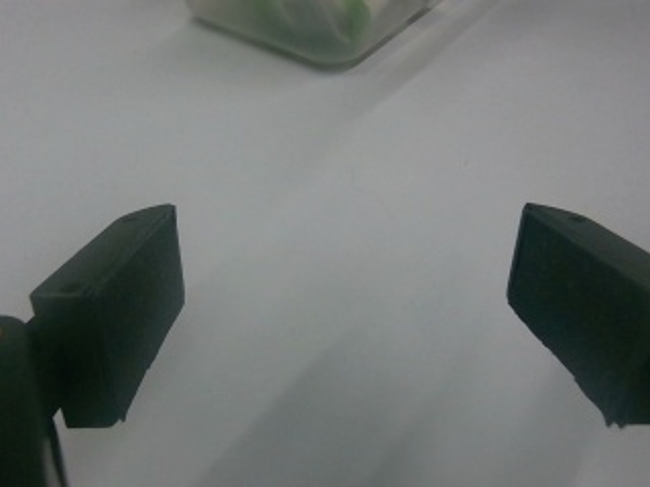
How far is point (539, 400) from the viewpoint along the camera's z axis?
0.423 ft

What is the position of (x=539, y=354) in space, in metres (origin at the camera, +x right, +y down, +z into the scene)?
(0.067, 0.035, 0.138)

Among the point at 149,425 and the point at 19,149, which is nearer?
the point at 149,425

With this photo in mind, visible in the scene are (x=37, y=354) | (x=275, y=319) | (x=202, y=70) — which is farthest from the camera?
(x=202, y=70)

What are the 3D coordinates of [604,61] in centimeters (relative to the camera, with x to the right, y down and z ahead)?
(15.7, -10.3, 24.9)

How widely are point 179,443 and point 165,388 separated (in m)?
0.02

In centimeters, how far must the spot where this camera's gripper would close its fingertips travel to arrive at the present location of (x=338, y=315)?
4.9

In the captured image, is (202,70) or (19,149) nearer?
(19,149)

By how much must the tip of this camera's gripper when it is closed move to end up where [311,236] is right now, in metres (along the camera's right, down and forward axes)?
(-0.008, 0.002, 0.061)

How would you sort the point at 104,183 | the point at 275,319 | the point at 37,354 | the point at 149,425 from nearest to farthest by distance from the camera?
the point at 37,354 < the point at 149,425 < the point at 275,319 < the point at 104,183

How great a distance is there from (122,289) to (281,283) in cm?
8.2

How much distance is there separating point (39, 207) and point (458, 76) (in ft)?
0.71

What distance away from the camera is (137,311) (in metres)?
0.08

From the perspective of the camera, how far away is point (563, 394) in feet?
0.43

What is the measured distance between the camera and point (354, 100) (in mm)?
227

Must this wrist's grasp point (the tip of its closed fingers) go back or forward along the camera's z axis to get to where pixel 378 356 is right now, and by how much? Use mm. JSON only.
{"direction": "forward", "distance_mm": 31}

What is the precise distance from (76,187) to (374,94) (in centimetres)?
15.0

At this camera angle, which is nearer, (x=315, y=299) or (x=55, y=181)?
(x=315, y=299)

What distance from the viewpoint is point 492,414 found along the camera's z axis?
12.7cm

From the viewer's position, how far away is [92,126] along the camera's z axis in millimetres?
216

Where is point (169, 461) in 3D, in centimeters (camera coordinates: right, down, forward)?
(-4.2, 6.0, 11.9)

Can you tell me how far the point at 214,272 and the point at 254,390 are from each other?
0.05 meters

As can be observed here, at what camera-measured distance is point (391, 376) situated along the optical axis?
0.13m

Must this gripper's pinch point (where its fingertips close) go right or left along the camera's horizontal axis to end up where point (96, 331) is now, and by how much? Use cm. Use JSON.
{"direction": "left", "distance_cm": 3.9}

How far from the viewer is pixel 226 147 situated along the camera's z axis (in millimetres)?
204

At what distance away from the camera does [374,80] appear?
23.9 cm

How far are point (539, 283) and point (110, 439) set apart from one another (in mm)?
119
